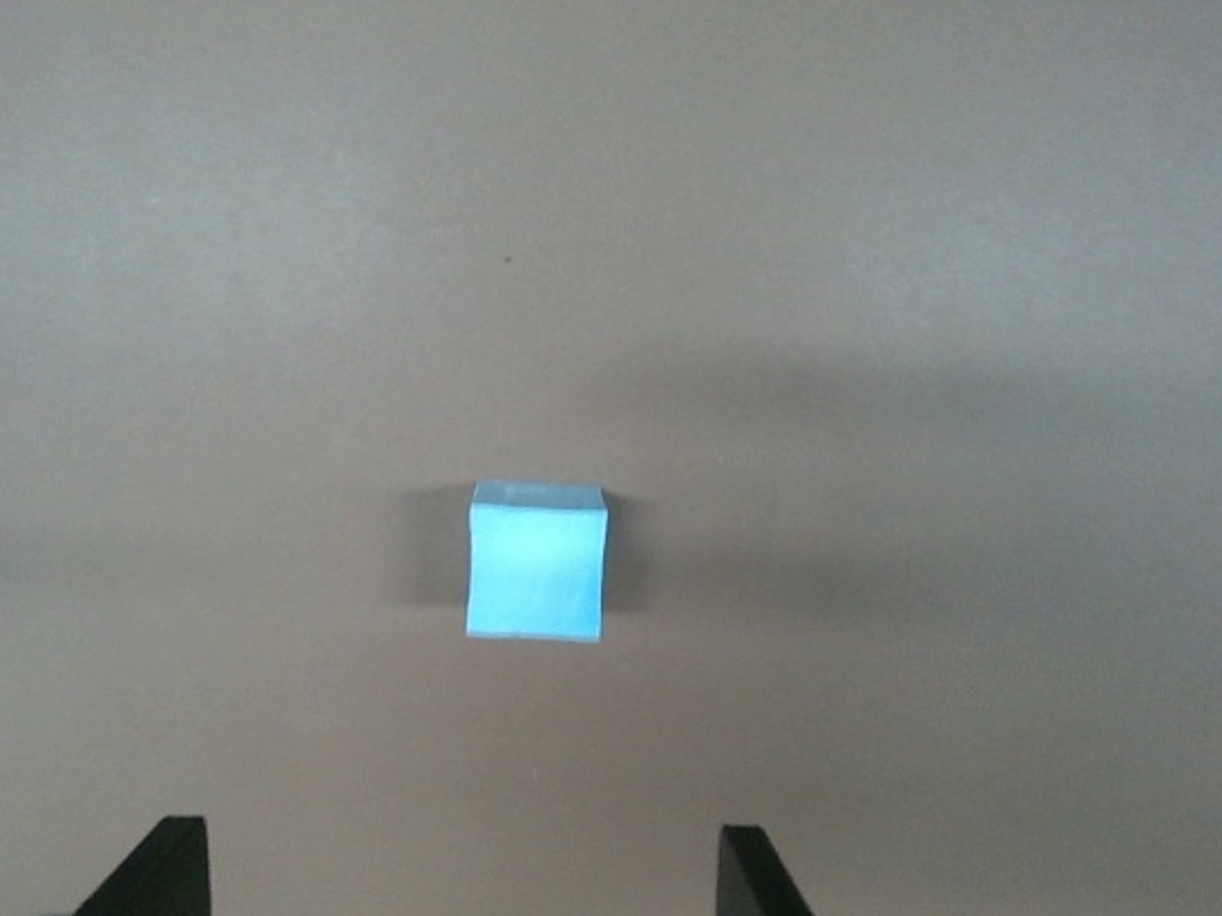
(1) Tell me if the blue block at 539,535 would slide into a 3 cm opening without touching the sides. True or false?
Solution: false
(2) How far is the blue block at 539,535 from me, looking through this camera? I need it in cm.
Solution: 37.5 cm
